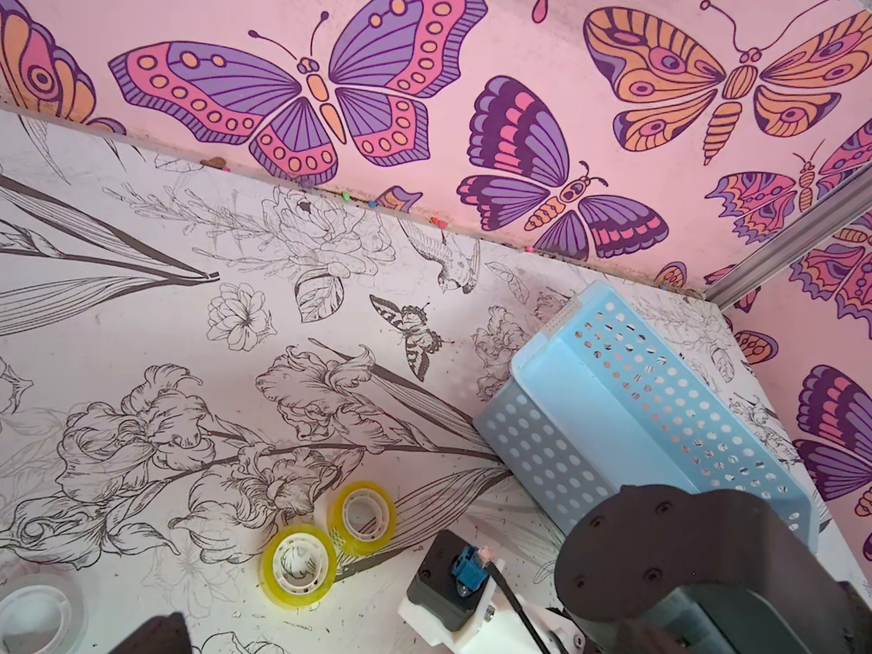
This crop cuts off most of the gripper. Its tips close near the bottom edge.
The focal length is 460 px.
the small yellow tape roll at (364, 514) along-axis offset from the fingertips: 20.3 cm
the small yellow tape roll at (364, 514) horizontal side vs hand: left
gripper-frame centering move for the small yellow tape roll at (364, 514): left: 3.0 cm / down: 14.7 cm
